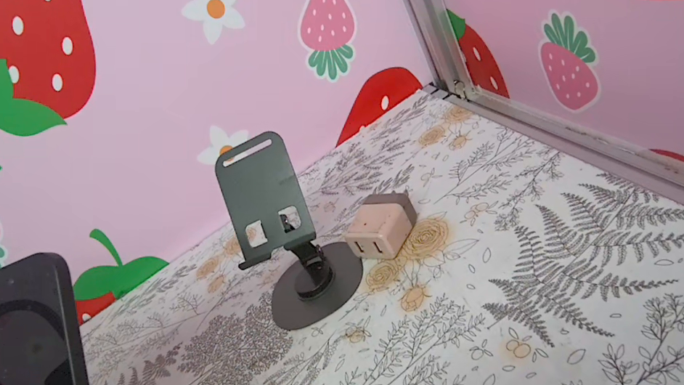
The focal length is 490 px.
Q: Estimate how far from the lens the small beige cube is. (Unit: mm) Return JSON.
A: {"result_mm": 368}
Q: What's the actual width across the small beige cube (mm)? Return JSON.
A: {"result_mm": 43}
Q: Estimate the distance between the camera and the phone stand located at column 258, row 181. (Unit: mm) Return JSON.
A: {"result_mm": 357}
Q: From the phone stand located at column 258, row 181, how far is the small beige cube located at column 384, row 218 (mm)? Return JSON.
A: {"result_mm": 97}
